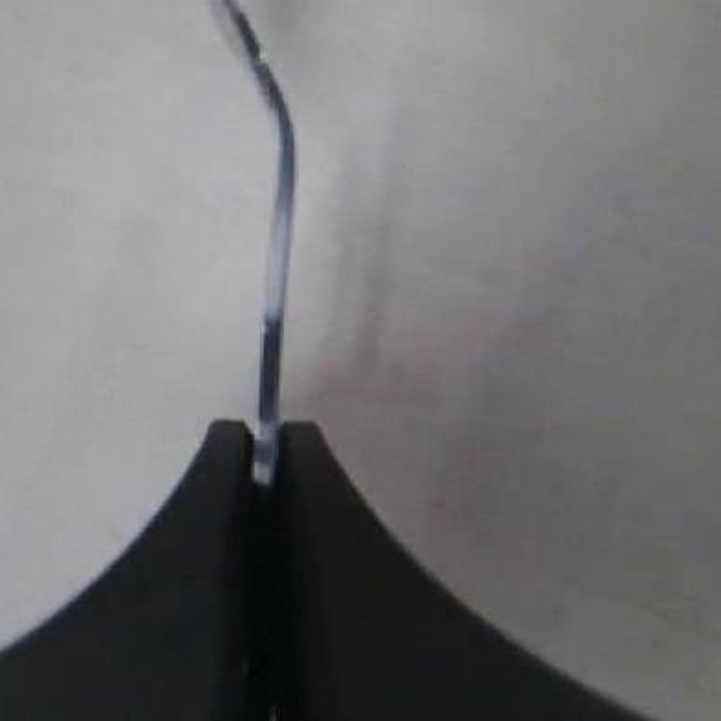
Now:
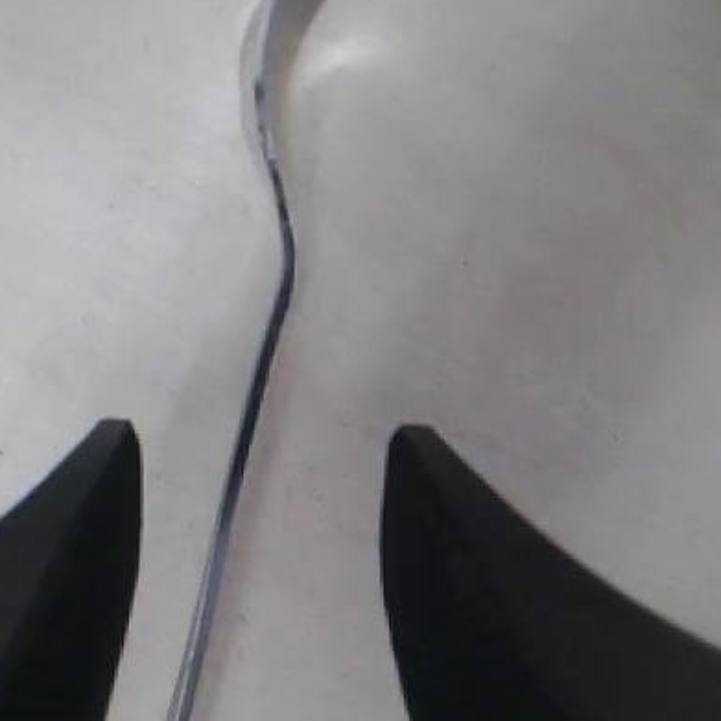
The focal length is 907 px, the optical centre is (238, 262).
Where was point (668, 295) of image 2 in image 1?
[665, 88]
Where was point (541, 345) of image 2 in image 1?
[532, 161]
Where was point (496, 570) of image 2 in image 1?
on the gripper
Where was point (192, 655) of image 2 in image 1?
hidden
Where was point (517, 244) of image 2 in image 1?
[494, 55]
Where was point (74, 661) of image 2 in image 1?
on the gripper
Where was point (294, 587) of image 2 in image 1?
hidden
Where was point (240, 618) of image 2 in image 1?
hidden
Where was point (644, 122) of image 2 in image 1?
out of view
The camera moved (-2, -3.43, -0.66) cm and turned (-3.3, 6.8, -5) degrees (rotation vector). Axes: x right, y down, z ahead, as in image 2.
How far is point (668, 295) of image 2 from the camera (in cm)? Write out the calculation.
In image 1: (665, 88)
Lens distortion: small
Corrected for the turn = (665, 88) rotated by (3.3, -6.8, 5) degrees = (559, 75)
Disparity in y = 75 - 295 = -220 px
Pixels from centre = 75 - 262 = -187 px
Depth = (focal length * move down - pixels from centre * move ahead) / disparity = (907 * (-3.43) - (-187) * (-0.66)) / (-220) = (-3111.01 - 123.42) / (-220) = -3234.43 / (-220) = 14.7 cm
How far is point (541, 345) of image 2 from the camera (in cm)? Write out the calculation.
In image 1: (532, 161)
Lens distortion: small
Corrected for the turn = (532, 161) rotated by (3.3, -6.8, 5) degrees = (428, 133)
Disparity in y = 133 - 345 = -212 px
Pixels from centre = 133 - 262 = -129 px
Depth = (focal length * move down - pixels from centre * move ahead) / disparity = (907 * (-3.43) - (-129) * (-0.66)) / (-212) = (-3111.01 - 85.14) / (-212) = -3196.15 / (-212) = 15.1 cm
